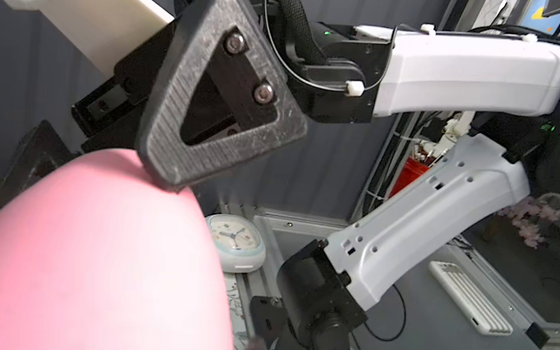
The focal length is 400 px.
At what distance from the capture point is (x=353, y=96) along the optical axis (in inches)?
11.03

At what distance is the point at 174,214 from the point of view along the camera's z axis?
100 mm

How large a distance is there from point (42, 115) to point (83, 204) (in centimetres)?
57.8

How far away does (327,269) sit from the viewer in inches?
16.25

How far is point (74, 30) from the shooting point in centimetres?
17.3

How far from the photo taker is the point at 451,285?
0.76 m

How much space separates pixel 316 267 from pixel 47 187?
13.90 inches

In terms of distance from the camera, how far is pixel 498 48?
1.077 ft

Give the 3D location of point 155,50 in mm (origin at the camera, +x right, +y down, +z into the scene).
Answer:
(-57, -53, 170)

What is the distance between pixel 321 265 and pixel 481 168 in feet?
0.57

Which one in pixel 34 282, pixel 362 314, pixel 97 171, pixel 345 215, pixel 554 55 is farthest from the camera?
pixel 345 215

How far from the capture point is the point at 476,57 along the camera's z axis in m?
0.32

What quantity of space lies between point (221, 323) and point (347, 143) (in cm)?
68.4

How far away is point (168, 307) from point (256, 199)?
68.0 cm

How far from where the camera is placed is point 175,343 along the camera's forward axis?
0.217ft

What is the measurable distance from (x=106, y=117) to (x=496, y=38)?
309 mm

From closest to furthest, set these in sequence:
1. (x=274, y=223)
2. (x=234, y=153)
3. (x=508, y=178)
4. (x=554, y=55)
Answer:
(x=234, y=153) < (x=554, y=55) < (x=508, y=178) < (x=274, y=223)

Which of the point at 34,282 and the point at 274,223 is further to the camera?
the point at 274,223

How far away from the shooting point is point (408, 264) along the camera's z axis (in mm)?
410

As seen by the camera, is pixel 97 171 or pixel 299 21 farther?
pixel 299 21

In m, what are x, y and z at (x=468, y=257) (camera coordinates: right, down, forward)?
(0.390, 0.156, 0.905)

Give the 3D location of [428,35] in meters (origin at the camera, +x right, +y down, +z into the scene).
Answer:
(0.114, -0.103, 0.316)

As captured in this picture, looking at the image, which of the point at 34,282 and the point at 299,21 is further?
the point at 299,21
